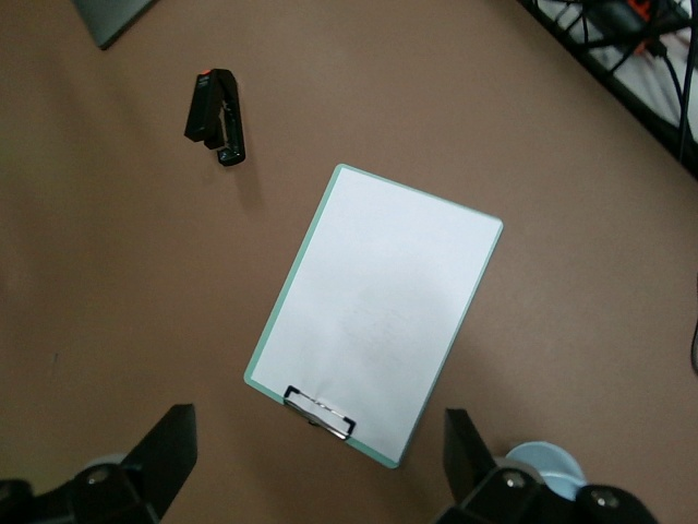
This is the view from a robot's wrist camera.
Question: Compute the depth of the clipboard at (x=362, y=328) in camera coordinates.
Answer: About 50.9 cm from the camera.

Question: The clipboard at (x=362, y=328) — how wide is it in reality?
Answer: My estimate is 21.8 cm.

